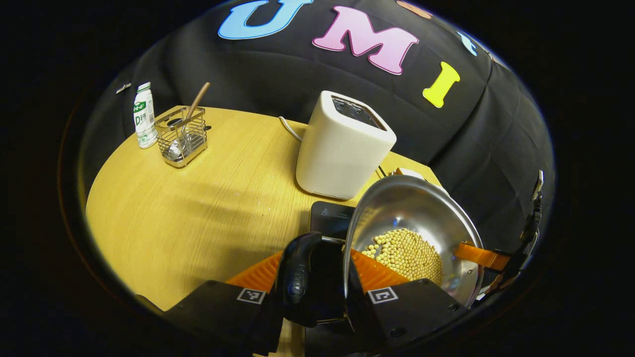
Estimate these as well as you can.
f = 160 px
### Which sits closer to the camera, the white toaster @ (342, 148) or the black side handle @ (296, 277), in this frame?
black side handle

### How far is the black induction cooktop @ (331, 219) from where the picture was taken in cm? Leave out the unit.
19.6

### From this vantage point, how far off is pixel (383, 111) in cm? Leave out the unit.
57.5

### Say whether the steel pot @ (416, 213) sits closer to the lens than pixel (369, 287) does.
No.

